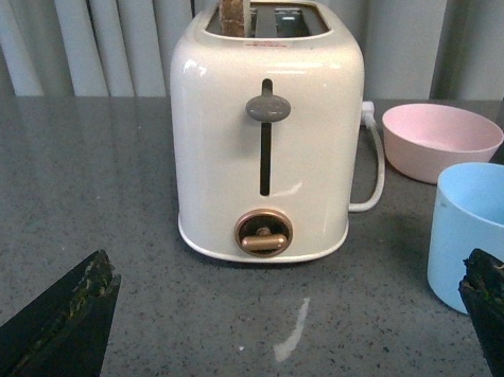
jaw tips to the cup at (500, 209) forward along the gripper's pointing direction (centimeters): 16
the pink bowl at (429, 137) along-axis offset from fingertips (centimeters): 36
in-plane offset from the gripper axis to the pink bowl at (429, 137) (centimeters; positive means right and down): [20, 14]
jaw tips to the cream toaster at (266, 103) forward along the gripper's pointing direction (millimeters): 129
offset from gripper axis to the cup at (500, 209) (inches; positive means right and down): [7, 4]
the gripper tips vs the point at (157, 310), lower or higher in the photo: higher
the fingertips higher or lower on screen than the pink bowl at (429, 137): lower
